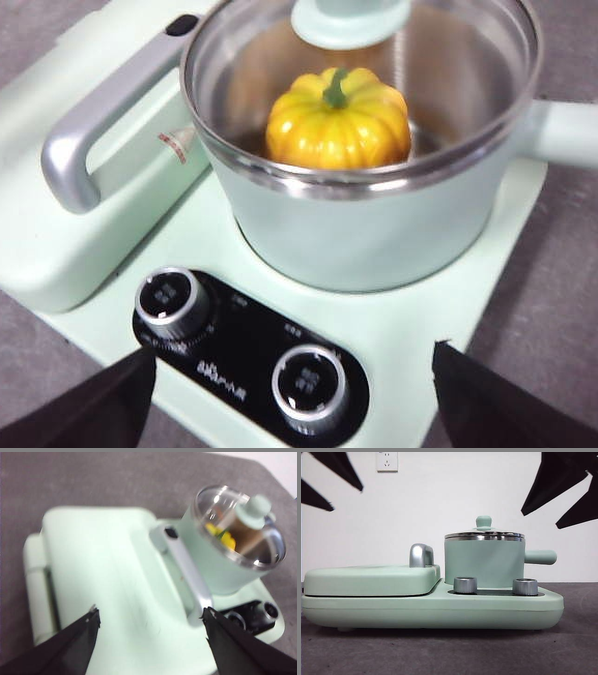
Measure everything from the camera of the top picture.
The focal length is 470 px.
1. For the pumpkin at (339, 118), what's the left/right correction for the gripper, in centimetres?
Right by 2.3 cm
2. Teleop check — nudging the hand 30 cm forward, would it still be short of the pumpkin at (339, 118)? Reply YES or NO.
NO
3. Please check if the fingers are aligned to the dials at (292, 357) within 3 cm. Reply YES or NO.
NO
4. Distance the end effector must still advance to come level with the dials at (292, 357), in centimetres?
7.2 cm
